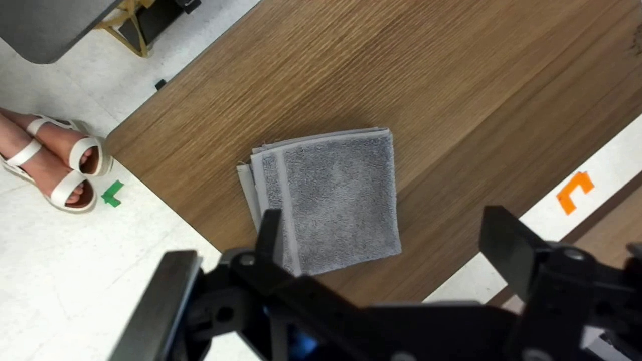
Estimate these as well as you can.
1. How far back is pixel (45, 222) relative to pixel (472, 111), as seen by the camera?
How much farther pixel (45, 222) is than pixel (472, 111) from the camera: 54.9 cm.
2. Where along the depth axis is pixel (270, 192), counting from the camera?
The distance from the camera to pixel (270, 192) is 41.6 cm.
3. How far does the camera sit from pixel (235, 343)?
Relative to the camera, pixel (235, 343) sits at a depth of 126.9 cm.
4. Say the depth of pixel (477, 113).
Pixel (477, 113) sits 46.2 cm from the camera.
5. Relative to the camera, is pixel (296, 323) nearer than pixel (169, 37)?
Yes.
